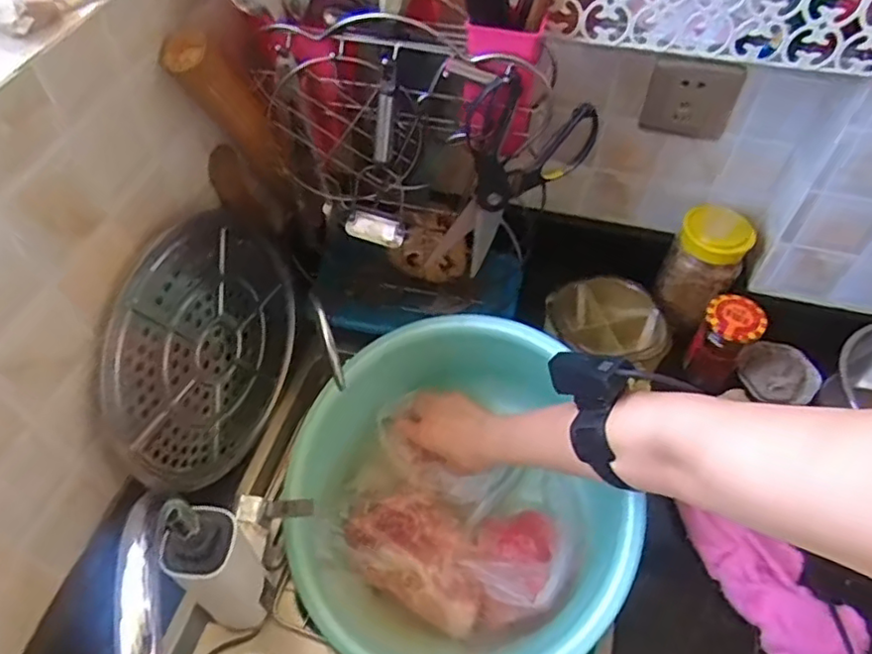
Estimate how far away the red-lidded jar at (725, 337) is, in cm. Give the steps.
Edges: (748, 297), (695, 386)
True size ≈ 12.6 cm
Apparent size = √((748 - 695)² + (386 - 297)²) = 104 px
Focal length ≈ 620 px
Depth = focal length · true size / apparent size = 620 · 12.6 / 104 = 75.1 cm
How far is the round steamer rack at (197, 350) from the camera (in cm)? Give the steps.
Edges: (197, 213), (197, 490)
True size ≈ 28.5 cm
Apparent size = 490 - 213 = 277 px
Depth = focal length · true size / apparent size = 620 · 28.5 / 277 = 63.8 cm
